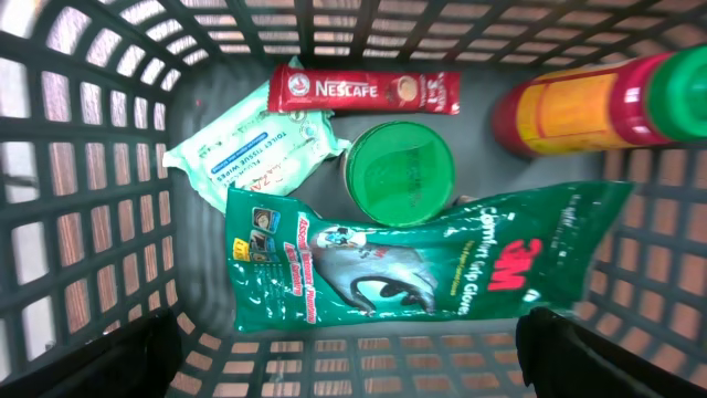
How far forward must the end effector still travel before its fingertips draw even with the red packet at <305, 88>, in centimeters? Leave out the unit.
18.9
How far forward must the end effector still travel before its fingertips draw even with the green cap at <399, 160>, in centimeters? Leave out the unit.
13.4
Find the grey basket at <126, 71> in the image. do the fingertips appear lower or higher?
lower
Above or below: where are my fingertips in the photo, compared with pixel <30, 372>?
above
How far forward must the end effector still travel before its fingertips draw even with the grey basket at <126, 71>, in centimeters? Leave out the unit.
14.9
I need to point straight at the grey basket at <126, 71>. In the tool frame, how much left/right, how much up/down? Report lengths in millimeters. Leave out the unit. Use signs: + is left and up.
(134, 48)
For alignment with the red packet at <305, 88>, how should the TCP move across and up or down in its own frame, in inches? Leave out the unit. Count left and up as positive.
(1.3, 1.2)
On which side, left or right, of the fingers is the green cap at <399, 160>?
right
